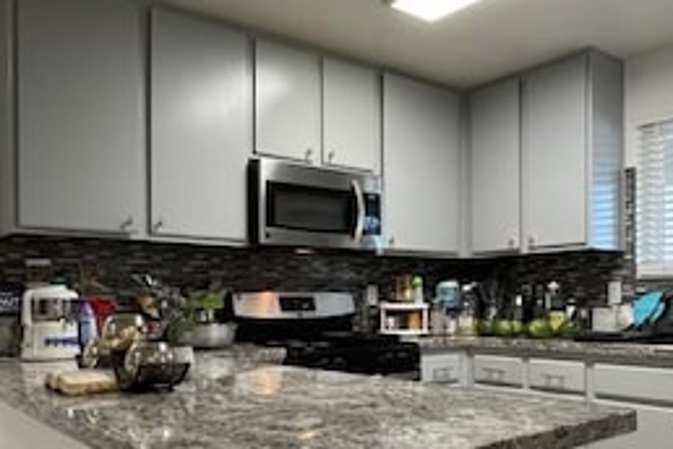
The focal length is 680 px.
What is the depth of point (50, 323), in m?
2.389
